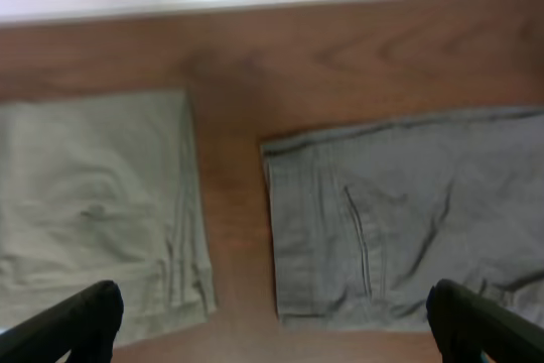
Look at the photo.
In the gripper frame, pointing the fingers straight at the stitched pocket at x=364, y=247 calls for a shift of 9.9 cm right and 15.9 cm down.
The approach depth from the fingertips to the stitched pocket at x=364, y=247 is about 23.2 cm.
